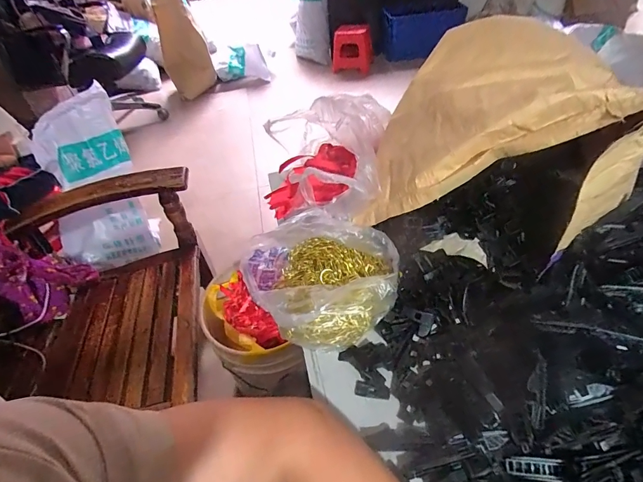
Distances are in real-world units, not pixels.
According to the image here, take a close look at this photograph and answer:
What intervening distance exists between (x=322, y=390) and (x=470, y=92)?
17.64 inches

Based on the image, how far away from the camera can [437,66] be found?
648 millimetres

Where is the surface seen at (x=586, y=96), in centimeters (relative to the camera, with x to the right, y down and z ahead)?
(30.5, -16.7, 42.4)

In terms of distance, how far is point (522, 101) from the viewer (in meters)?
0.45

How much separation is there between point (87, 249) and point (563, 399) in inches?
57.99

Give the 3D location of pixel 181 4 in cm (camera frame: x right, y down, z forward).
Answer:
(-88.7, -149.7, 233.0)

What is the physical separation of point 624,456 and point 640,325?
0.453 ft

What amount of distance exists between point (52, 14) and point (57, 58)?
35.6cm

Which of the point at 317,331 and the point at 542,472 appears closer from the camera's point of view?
the point at 542,472

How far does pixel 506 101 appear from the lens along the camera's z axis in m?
0.46

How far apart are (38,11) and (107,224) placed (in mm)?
1515

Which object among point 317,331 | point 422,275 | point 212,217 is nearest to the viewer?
point 317,331

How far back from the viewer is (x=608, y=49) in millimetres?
1338

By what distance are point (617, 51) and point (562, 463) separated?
61.83 inches

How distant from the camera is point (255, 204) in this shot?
1.79m

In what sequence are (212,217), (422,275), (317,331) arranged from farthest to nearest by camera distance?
1. (212,217)
2. (422,275)
3. (317,331)

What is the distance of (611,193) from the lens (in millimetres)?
456

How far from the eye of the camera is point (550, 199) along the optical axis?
52.3 centimetres

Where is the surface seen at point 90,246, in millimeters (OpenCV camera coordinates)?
(-842, 20, 1343)

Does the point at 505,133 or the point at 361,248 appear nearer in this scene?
the point at 505,133

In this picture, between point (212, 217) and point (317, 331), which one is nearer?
point (317, 331)

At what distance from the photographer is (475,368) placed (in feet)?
1.49

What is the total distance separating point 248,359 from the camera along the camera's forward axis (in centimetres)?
76.4
